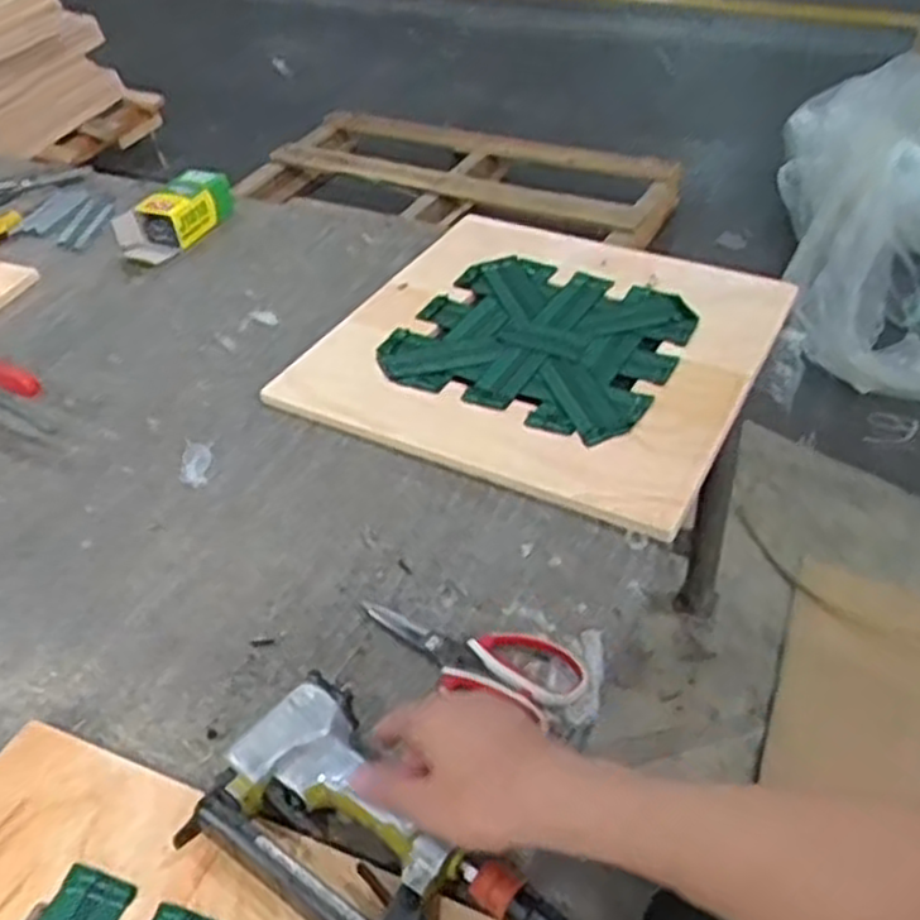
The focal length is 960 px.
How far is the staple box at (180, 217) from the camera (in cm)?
126.1
